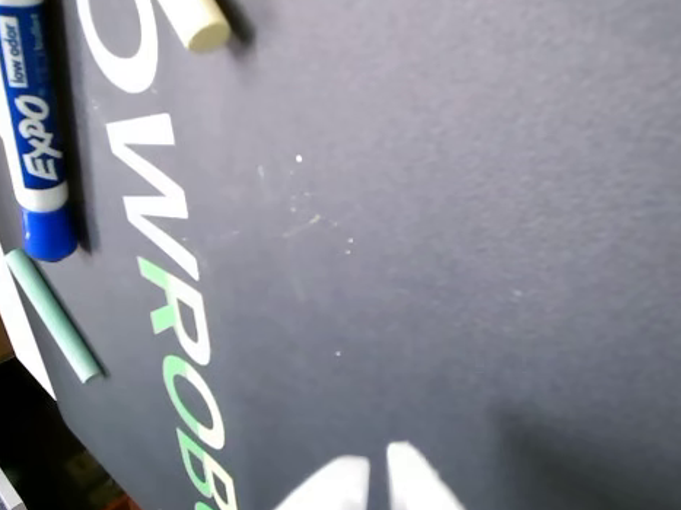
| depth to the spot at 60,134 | 17.8 cm |
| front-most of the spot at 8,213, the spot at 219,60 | the spot at 219,60 |
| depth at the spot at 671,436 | 7.3 cm |
